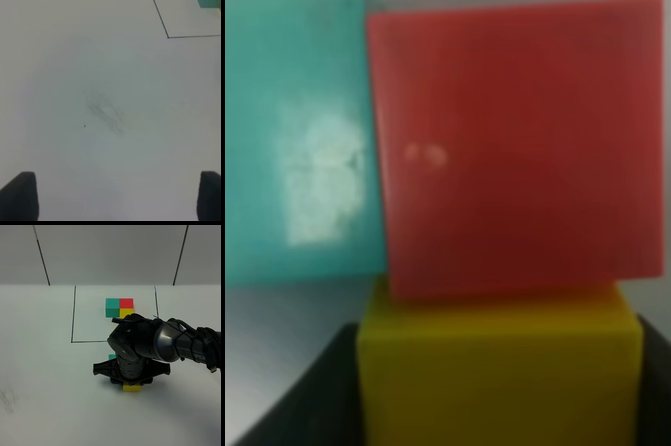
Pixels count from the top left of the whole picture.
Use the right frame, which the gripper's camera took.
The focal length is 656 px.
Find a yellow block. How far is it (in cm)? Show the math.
Position in the image: (495, 364)
Opposite edges: (358, 364), (642, 364)
Size in the image = 642 − 358 = 284 px
Real size ≈ 4.2 cm
Depth = focal length × real size ÷ size in the image = 656 × 4.2 ÷ 284 = 9.7 cm
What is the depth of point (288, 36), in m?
0.092
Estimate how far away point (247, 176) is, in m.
0.096
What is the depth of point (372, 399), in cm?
9.7
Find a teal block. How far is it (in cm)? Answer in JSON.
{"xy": [245, 135], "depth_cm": 9.5}
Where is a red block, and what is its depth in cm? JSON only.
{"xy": [517, 140], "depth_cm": 9.1}
